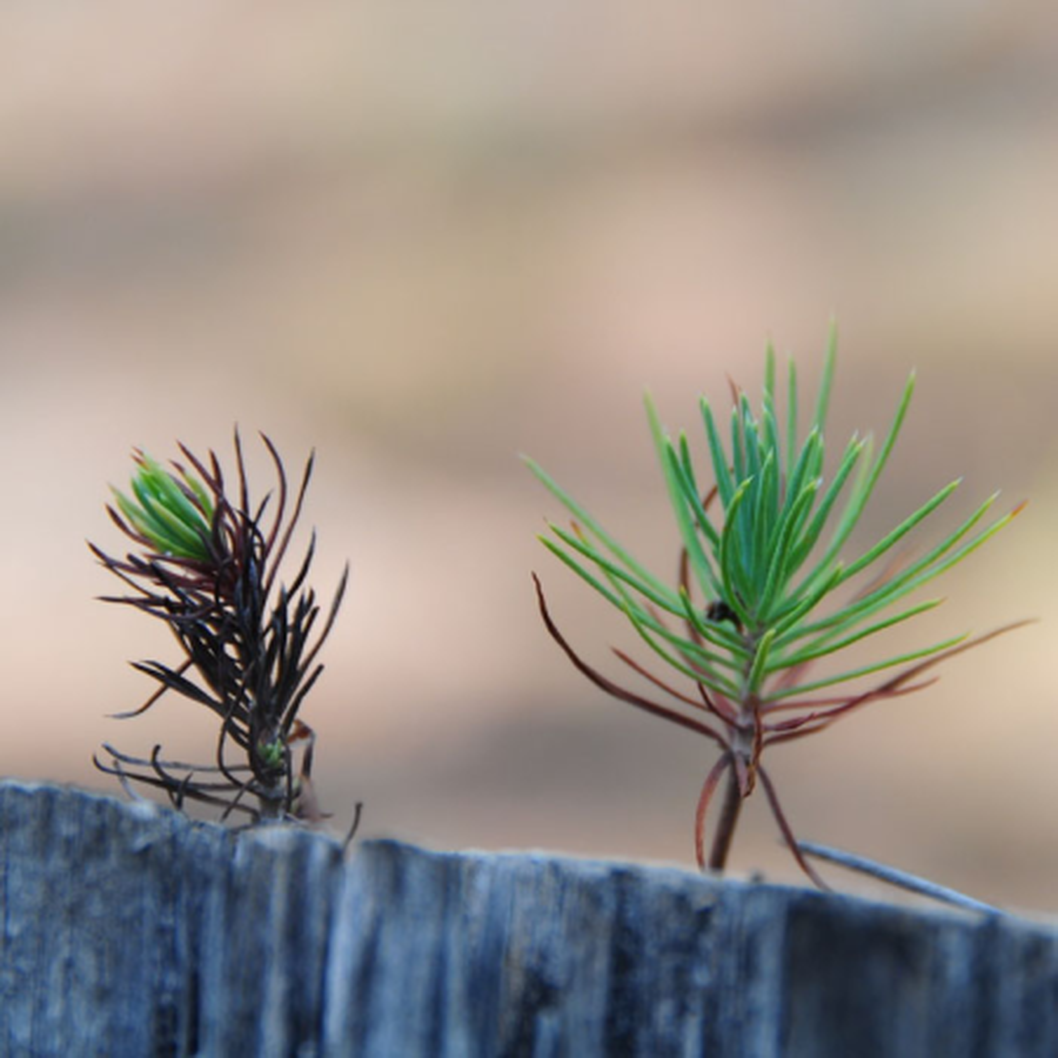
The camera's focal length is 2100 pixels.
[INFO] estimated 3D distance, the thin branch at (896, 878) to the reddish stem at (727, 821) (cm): 1.8
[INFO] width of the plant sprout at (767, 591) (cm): 4.5
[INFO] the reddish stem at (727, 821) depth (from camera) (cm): 20.1
